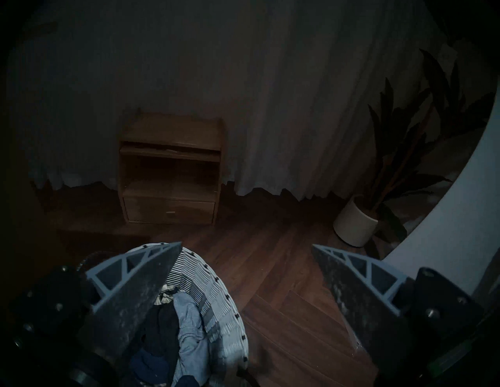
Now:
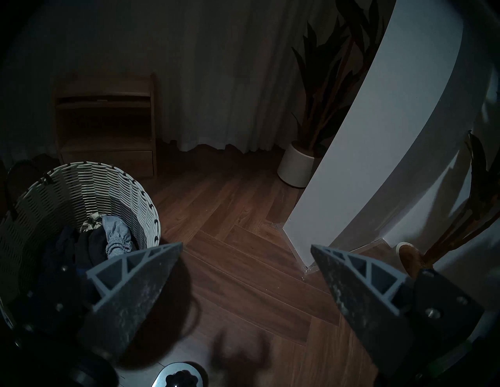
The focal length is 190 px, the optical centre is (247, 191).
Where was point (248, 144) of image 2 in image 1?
[305, 191]
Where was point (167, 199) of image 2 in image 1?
[223, 253]
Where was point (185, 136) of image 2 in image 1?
[243, 180]
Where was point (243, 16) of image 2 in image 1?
[320, 67]
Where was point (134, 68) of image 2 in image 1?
[202, 112]
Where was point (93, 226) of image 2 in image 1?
[161, 300]
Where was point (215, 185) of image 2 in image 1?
[270, 239]
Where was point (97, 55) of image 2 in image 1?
[164, 94]
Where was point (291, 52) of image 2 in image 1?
[363, 105]
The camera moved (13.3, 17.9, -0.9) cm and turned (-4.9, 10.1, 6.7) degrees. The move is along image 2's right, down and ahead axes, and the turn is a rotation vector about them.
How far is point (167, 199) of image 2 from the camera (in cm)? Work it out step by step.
Match in image 1: (223, 253)
Lens distortion: small
With the camera's turn undone = (223, 253) rotated by (4.9, -10.1, -6.7) degrees = (196, 242)
Parallax in y = 242 - 199 = 43 px
Pixels from centre = 242 - 191 = 51 px
Depth = (focal length * move down - pixels from centre * move ahead) / parallax = (190 * 17.9 - 51 * (-0.9)) / 43 = (3401 - (-45.9)) / 43 = 3446.9 / 43 = 80.2 cm
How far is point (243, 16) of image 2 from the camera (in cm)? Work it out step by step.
Match in image 1: (320, 67)
Lens distortion: too large to triangulate
Estimated depth ≈ 76.2 cm
